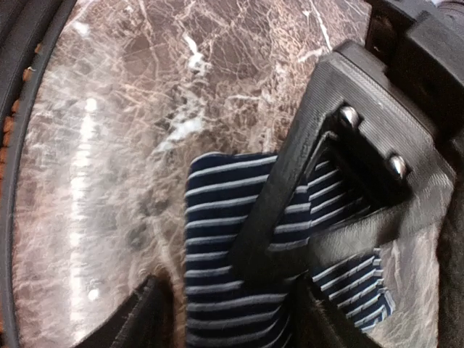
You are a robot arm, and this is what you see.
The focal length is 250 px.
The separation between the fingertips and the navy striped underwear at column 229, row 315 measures 1.3 cm.
